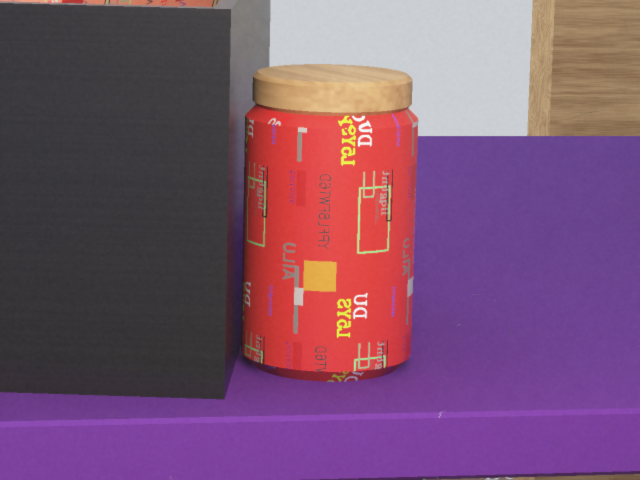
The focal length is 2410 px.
### I want to know how far the jar at <329, 222> is from the camera.
approx. 1.065 metres

### I want to know how far the spot at pixel <237, 463> is from the camera.
approx. 1.024 metres

### I want to know how far the spot at pixel <428, 308> is from the camera.
approx. 1.241 metres

### I want to know how far the spot at pixel <298, 344> is from the camera.
approx. 1.078 metres

### I want to know how far the spot at pixel <320, 199> is from the camera.
approx. 1.063 metres

